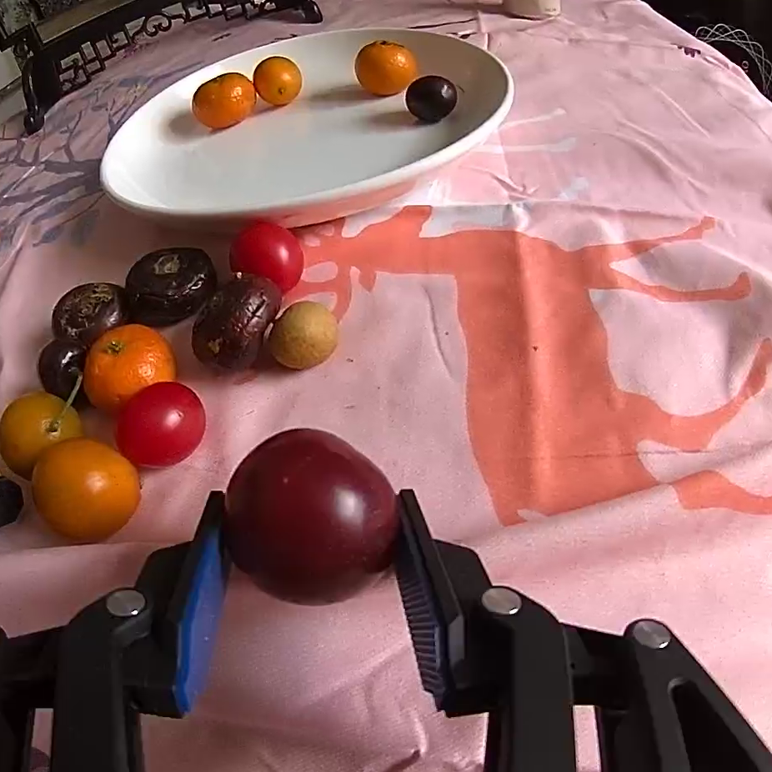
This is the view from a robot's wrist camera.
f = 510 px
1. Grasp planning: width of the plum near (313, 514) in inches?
1.4 inches
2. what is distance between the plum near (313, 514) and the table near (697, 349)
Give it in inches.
6.2 inches
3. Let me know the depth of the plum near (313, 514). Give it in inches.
3.8 inches
